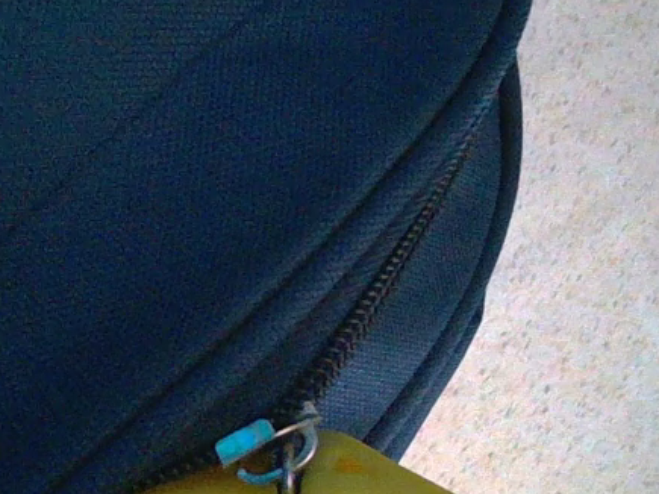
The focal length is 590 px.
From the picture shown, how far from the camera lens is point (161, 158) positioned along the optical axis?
7.6 cm

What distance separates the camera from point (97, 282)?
0.07 meters

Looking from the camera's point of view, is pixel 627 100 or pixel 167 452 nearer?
pixel 167 452

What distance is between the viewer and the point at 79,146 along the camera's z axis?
73 millimetres

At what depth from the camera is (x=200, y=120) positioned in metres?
0.08

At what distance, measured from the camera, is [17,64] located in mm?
68

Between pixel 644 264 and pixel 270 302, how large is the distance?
325mm

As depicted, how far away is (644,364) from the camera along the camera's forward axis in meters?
0.35

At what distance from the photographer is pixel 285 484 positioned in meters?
0.07

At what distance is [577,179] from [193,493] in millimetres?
284

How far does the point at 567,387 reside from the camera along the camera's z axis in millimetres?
309

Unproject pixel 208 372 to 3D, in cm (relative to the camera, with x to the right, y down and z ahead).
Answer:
(-1.5, 1.5, 7.0)

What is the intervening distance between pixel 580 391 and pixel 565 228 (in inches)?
3.39

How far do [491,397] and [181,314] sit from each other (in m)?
0.23

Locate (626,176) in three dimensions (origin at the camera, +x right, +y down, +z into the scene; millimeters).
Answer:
(160, -38, 331)

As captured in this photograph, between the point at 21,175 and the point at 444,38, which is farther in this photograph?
the point at 444,38

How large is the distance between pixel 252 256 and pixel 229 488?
0.03 metres

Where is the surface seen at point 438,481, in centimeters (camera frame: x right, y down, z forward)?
(4.7, 10.3, 26.2)

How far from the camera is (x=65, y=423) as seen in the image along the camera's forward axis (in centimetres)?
6.6

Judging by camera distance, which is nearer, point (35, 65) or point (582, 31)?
point (35, 65)

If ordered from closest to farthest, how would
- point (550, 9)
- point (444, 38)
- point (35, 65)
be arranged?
point (35, 65) < point (444, 38) < point (550, 9)

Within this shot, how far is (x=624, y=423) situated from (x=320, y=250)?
1.058 ft

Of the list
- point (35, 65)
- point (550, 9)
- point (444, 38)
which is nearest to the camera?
point (35, 65)
